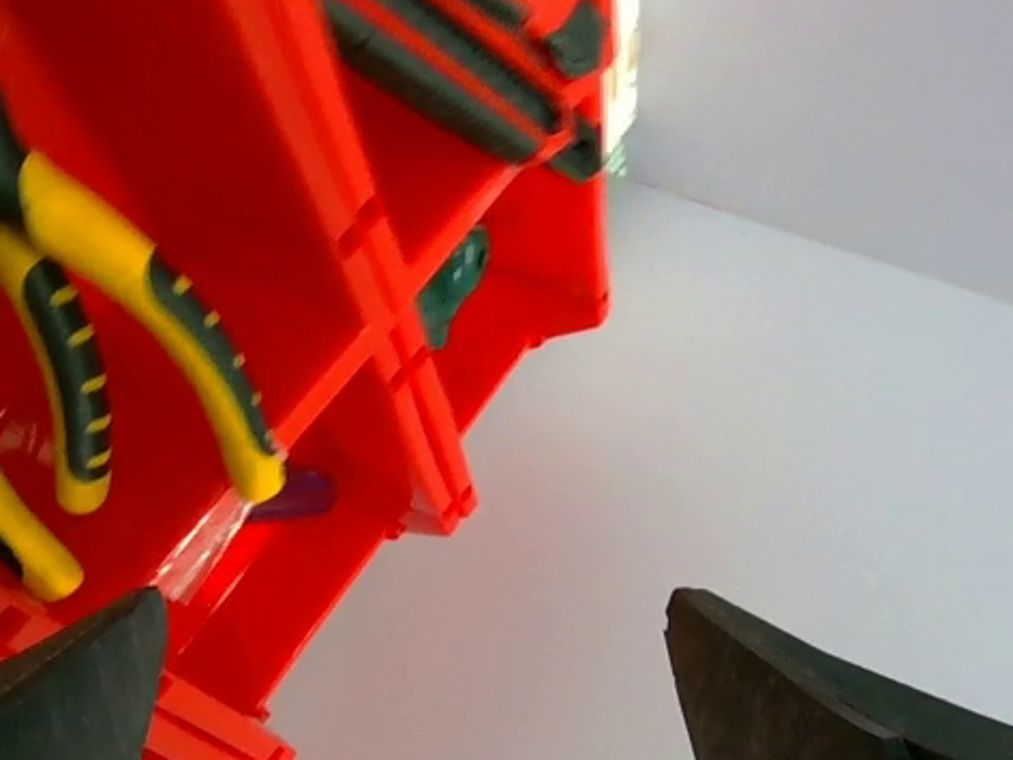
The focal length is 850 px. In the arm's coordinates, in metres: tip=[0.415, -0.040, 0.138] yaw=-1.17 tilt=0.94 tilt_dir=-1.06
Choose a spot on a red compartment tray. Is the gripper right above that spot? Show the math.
Red compartment tray: pixel (375, 341)
Going straight down, the gripper lands at: (74, 411)
Error right in the image ≈ 0.073 m
Error up in the image ≈ -0.010 m (as if seen from straight overhead; perspective puts the point's pixel above the landing spot)
Image right, in the arm's axes = (cos(yaw), sin(yaw)) = (cos(-1.17), sin(-1.17)) = (0.390, -0.921)
Image up, in the arm's axes = (-sin(yaw), cos(yaw)) = (0.921, 0.390)
Move = error right · image right + error up · image up = 0.073 · (0.390, -0.921) + (-0.010) · (0.921, 0.390) = (0.019, -0.071) m
Goal = tip + move = (0.415, -0.040) + (0.019, -0.071) = (0.434, -0.111) m
Distance to move = √(0.019² + (-0.071)²) = 0.073 m
Lined up (within 0.02 m)? 0.073 ≥ 0.02, so no
